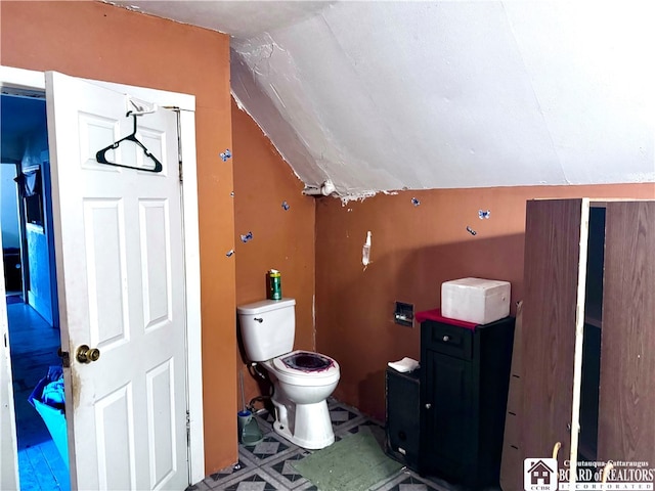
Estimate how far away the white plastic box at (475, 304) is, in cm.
229.7
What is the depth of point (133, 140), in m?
1.881
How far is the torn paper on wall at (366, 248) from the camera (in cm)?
314.3
